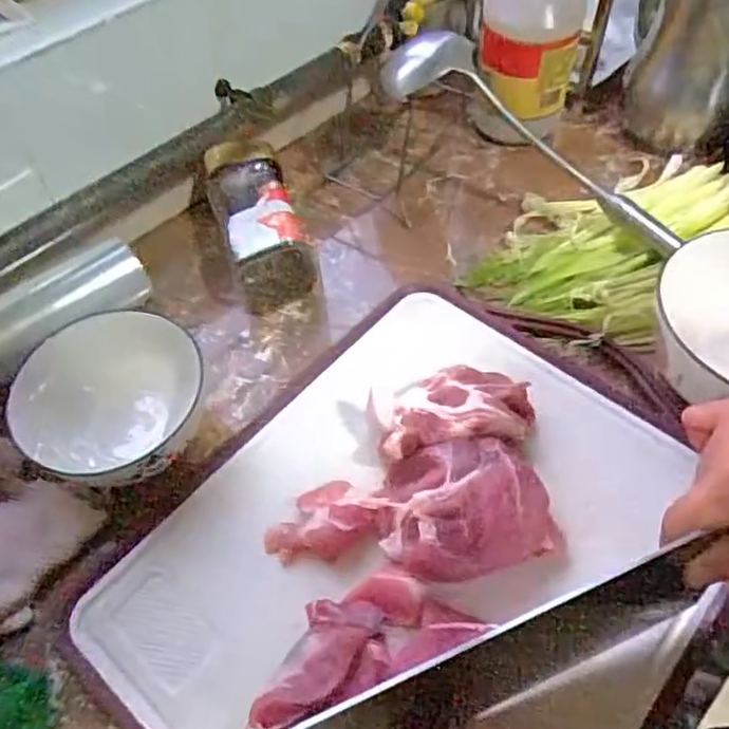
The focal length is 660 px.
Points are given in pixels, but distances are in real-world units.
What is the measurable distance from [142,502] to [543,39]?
0.499 metres

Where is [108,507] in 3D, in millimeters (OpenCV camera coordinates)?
(-169, 94, 435)

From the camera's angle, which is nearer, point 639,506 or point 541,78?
point 639,506

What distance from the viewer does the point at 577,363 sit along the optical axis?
49.5 centimetres

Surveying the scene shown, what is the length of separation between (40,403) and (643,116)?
593 mm

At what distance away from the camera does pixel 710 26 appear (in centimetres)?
55.6

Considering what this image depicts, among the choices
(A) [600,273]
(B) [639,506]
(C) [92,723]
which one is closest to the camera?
(C) [92,723]

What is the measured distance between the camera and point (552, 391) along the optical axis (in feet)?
1.565

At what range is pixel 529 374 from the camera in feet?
1.599

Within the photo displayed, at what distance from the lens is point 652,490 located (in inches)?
16.86

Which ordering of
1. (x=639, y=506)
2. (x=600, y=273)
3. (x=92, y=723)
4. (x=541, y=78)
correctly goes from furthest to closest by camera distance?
(x=541, y=78) → (x=600, y=273) → (x=639, y=506) → (x=92, y=723)

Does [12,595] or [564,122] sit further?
[564,122]

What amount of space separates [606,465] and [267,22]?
523mm

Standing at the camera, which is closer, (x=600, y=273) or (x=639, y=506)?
(x=639, y=506)

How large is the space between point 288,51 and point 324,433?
447mm

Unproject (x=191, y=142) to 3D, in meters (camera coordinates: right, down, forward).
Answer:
(-0.139, -0.179, 0.532)

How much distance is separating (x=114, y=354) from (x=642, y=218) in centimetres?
41.4

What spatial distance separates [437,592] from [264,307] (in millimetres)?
270

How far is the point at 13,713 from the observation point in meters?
0.378

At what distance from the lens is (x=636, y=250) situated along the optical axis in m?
0.547

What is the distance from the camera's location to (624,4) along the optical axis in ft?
2.682

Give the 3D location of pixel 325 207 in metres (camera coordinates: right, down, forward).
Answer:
(-0.037, -0.149, 0.626)

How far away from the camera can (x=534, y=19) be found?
1.831 ft
